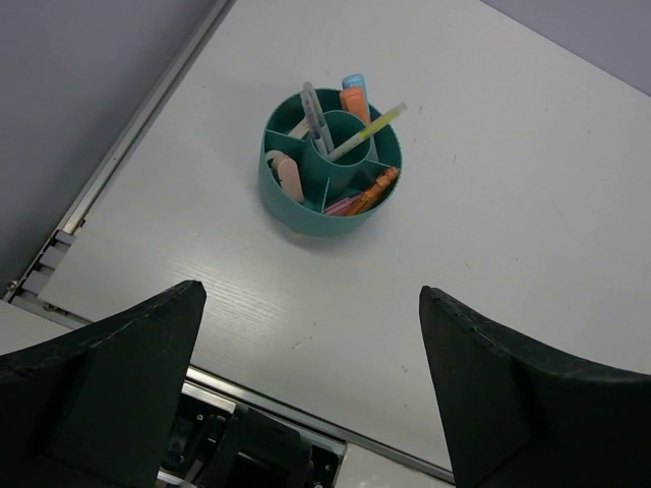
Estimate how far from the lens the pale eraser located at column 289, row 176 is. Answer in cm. In camera coordinates, the pale eraser located at column 289, row 176 has a depth of 40.3 centimeters.
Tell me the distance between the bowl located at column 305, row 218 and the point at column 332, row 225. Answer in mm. A straight line from the bowl located at column 305, row 218 to the point at column 332, row 225 would be 28 millimeters long.
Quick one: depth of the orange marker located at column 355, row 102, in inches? The orange marker located at column 355, row 102 lies at roughly 15.6 inches from the camera.
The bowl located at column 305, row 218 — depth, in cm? The bowl located at column 305, row 218 is at a depth of 40.5 centimeters.
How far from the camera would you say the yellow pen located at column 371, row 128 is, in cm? Along the camera's viewing axis, the yellow pen located at column 371, row 128 is 38.2 centimeters out.
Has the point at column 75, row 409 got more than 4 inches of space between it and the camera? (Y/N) N
